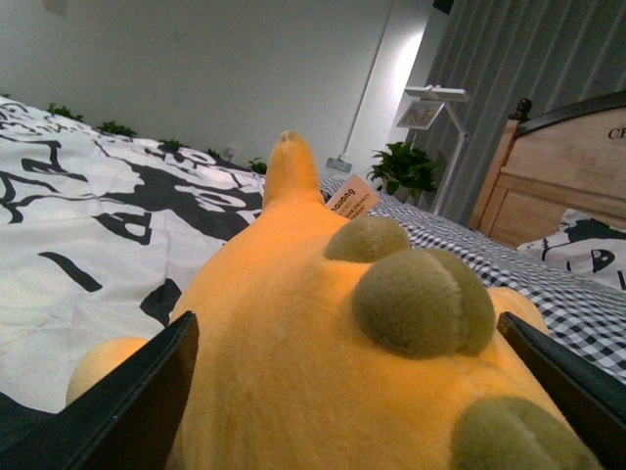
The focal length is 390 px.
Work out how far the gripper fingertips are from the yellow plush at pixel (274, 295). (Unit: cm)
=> 2.0 cm
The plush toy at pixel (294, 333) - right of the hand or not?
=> no
